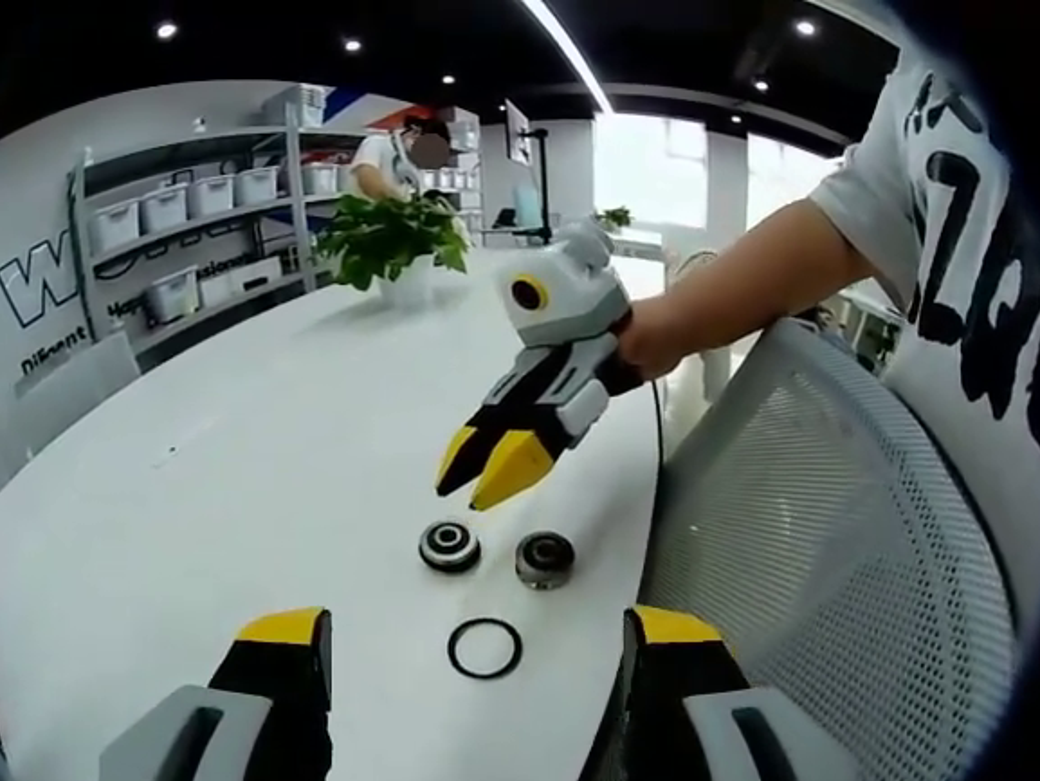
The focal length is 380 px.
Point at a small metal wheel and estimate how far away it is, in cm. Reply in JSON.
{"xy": [451, 549], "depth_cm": 26.0}
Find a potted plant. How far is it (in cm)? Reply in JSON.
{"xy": [390, 242], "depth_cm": 76.2}
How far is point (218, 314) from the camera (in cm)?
206.2
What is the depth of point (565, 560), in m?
0.249
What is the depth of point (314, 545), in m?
0.284
